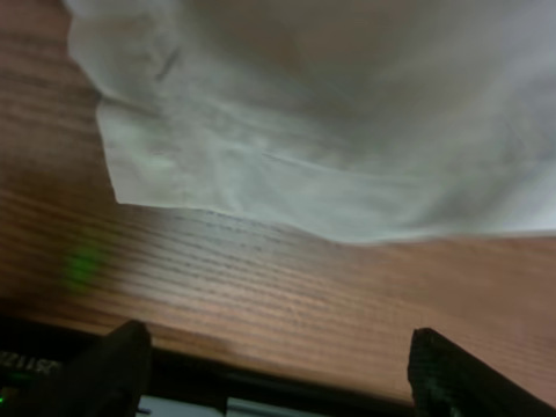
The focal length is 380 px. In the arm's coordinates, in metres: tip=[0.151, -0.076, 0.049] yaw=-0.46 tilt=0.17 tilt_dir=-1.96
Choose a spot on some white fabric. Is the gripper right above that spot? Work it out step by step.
White fabric: at (361, 121)
Where the gripper would land: (278, 205)
Error right in the image: about 0.027 m
Error up in the image: about 0.035 m
Image right, in the arm's axes = (cos(yaw), sin(yaw)) = (cos(-0.46), sin(-0.46)) = (0.896, -0.444)
Image up, in the arm's axes = (-sin(yaw), cos(yaw)) = (0.444, 0.896)
Move = error right * image right + error up * image up = 0.027 * (0.896, -0.444) + 0.035 * (0.444, 0.896) = (0.040, 0.019) m
New position = tip + move = (0.151, -0.076) + (0.040, 0.019) = (0.191, -0.057) m
Length of the move = sqrt(0.040^2 + 0.019^2) = 0.044 m
Lined up (within 0.02 m)? 0.044 >= 0.02, so no
